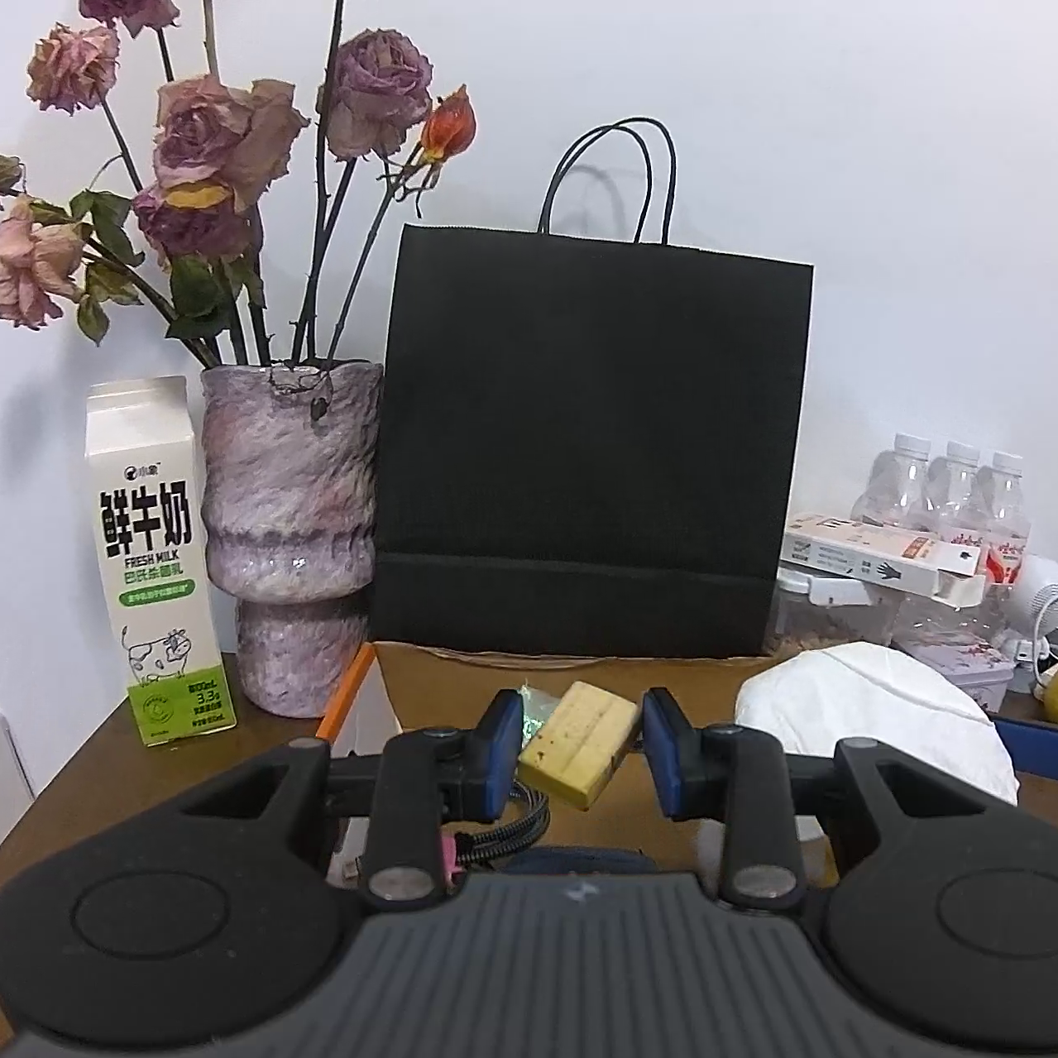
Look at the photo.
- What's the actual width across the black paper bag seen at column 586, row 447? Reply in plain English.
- 24.8 cm or so.
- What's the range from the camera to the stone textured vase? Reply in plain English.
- I'd estimate 33.5 cm.
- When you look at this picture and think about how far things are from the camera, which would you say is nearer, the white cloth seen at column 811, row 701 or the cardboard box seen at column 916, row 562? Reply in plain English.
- the white cloth
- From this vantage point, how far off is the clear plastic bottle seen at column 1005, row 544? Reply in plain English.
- 47.4 cm, roughly.
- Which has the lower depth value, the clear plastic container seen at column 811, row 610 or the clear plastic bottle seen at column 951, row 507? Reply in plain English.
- The clear plastic container is closer to the camera.
